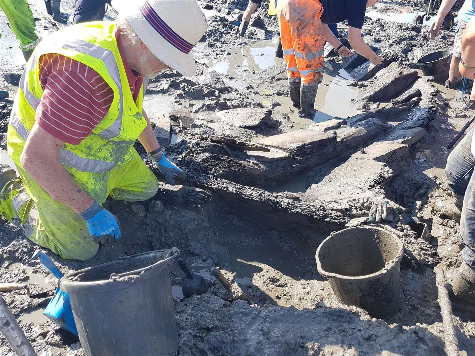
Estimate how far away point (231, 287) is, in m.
2.447
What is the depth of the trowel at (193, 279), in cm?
238.1
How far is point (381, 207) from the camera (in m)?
2.883
